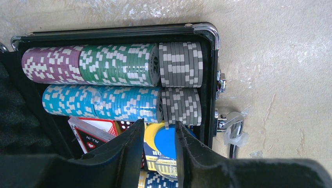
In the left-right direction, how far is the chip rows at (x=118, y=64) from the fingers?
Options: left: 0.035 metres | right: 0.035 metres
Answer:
left: 0.035 metres
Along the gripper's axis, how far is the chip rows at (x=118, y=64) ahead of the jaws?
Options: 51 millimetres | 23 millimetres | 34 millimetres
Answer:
34 millimetres
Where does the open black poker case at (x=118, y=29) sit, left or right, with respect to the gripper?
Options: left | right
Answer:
left
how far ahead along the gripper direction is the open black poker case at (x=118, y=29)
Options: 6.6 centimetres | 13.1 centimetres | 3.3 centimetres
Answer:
6.6 centimetres
